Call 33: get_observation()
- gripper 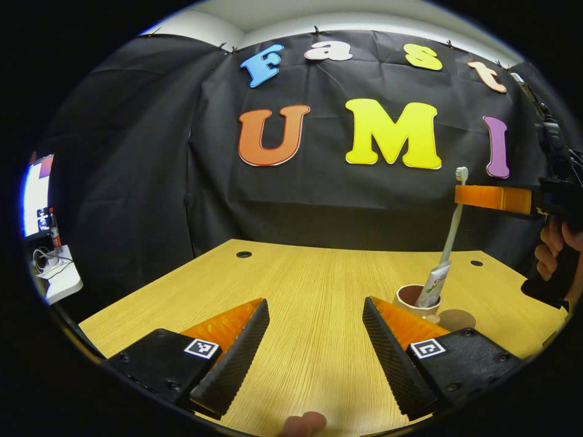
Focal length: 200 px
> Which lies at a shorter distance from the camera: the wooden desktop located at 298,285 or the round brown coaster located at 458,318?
The round brown coaster
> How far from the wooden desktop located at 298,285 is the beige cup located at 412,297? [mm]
244 mm
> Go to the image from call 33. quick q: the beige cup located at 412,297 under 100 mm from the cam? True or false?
False
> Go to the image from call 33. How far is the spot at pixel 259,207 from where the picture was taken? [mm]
703 mm
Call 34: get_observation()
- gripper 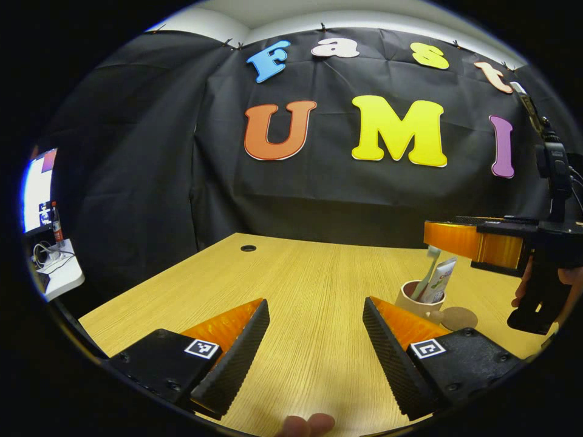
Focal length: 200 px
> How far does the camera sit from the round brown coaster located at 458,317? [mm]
208 mm
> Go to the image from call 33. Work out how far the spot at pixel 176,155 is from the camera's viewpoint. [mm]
695 mm
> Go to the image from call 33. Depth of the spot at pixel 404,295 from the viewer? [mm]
259 mm
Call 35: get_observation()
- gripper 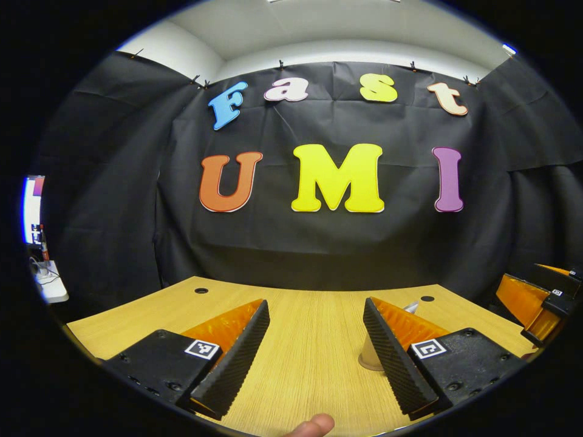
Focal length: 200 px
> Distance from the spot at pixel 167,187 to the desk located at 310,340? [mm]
695 mm
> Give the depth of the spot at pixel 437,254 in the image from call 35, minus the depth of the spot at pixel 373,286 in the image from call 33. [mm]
60 mm
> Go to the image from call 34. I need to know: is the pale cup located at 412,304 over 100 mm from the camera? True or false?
True
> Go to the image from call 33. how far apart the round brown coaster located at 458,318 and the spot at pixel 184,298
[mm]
539 mm
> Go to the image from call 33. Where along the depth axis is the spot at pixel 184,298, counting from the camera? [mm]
334 mm
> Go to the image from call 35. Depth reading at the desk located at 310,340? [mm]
304 mm
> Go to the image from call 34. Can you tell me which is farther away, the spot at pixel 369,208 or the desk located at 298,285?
The spot at pixel 369,208
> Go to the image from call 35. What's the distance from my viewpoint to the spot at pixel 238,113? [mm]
584 mm
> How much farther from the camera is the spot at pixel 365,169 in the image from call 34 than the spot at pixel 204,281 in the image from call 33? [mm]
166 mm
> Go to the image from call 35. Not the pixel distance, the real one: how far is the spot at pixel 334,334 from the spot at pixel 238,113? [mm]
787 mm
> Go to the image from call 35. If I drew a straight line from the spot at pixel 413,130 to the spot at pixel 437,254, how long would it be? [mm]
445 mm
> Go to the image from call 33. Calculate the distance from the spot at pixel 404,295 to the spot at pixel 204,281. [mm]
429 mm
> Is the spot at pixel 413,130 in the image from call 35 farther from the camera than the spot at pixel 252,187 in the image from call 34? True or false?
False
